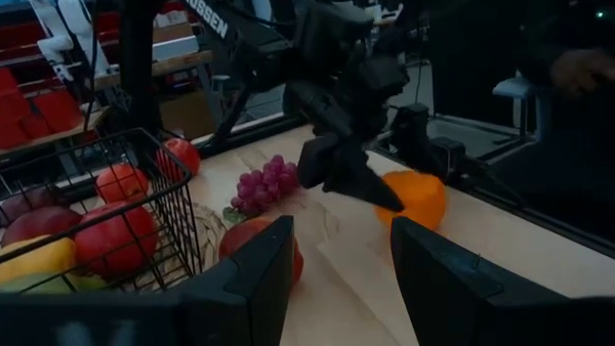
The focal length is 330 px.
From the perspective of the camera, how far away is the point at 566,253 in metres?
0.30

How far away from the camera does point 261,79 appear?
1.300 ft

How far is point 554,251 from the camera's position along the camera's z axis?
0.31 meters

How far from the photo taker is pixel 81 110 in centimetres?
220.8

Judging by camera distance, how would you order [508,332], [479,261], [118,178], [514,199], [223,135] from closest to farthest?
1. [508,332]
2. [479,261]
3. [514,199]
4. [118,178]
5. [223,135]

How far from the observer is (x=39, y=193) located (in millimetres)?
573

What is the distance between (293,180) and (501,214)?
10.93 inches

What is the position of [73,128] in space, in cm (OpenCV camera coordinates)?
(-148.1, -28.2, 213.2)

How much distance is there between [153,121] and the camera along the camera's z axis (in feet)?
2.10

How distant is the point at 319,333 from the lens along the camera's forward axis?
287 mm

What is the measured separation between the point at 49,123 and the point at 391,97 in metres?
2.40

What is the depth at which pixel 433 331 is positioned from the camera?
7.7 cm

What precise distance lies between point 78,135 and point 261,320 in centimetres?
257.9

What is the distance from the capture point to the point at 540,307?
0.05 metres

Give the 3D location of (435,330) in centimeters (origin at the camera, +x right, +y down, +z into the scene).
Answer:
(3.0, 3.7, 7.7)

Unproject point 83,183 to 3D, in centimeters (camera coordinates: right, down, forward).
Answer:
(-46.1, 2.2, 69.3)

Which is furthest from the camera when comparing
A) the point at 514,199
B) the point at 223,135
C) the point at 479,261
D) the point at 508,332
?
the point at 223,135

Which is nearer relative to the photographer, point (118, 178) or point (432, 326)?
point (432, 326)

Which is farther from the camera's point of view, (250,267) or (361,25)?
(361,25)

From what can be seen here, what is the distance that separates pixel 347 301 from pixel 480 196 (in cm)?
21.5

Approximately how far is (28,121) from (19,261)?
218.3 centimetres

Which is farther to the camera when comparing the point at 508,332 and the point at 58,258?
the point at 58,258
